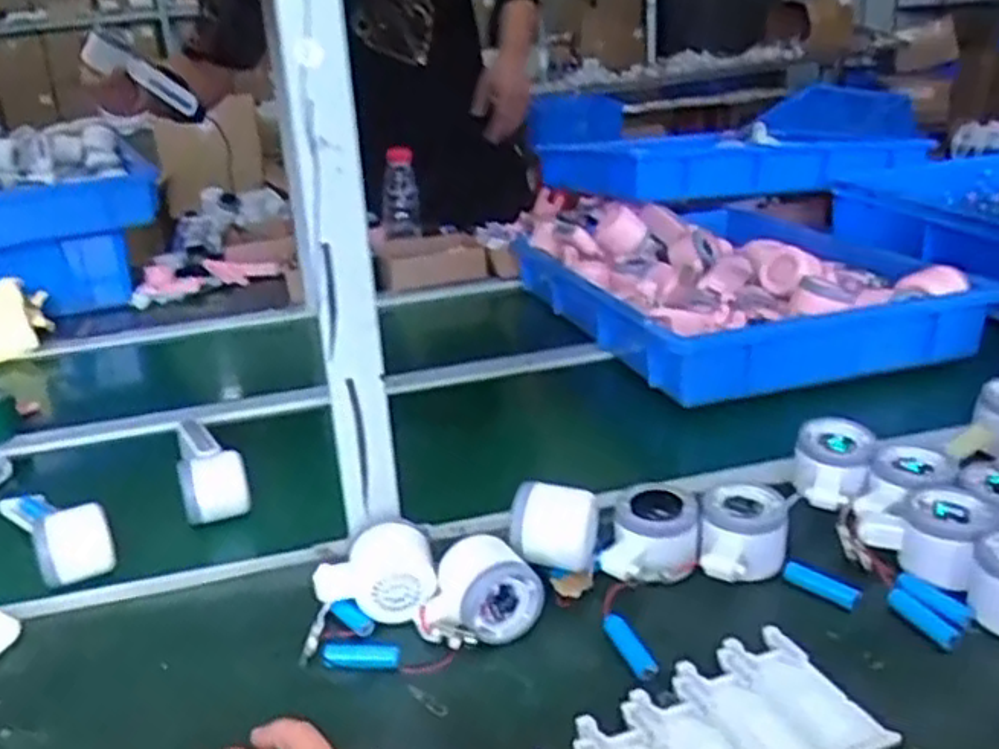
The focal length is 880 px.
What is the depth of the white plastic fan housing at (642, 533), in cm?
64.4
